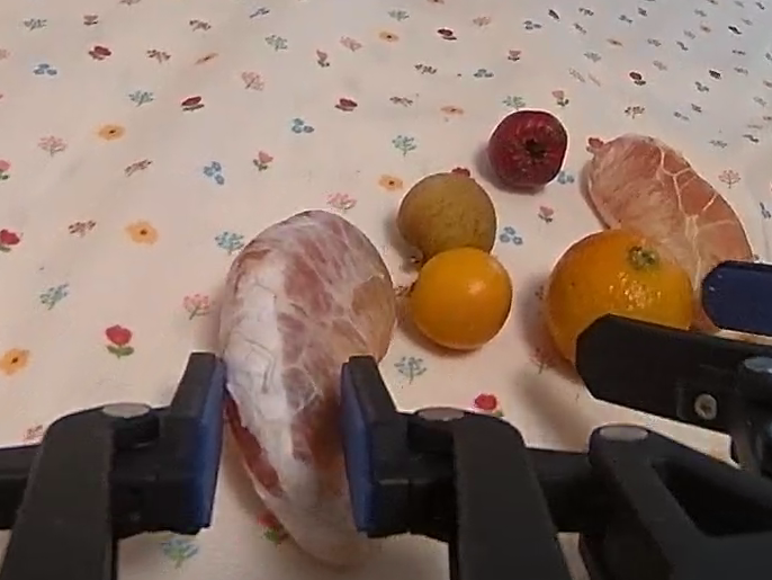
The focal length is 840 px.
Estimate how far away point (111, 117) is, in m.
0.25
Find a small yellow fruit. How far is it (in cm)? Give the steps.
Position in the image: (448, 211)
Edge pixels: (396, 221), (493, 208)
Size in pixels = √((493 − 396)² + (221 − 208)²) = 98 px
Real size ≈ 2.6 cm
Distance = focal length × real size / size in pixels = 840 × 2.6 / 98 = 22.3 cm
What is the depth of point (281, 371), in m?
0.15
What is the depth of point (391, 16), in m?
0.33
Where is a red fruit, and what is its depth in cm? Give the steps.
Position in the image: (529, 144)
Edge pixels: (527, 110), (527, 188)
Size in pixels = 188 − 110 = 78 px
Real size ≈ 2.4 cm
Distance = focal length × real size / size in pixels = 840 × 2.4 / 78 = 25.8 cm
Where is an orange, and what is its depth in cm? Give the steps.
Position in the image: (460, 297)
Edge pixels: (438, 345), (484, 251)
Size in pixels = √((484 − 438)² + (345 − 251)²) = 105 px
Real size ≈ 2.5 cm
Distance = focal length × real size / size in pixels = 840 × 2.5 / 105 = 20.0 cm
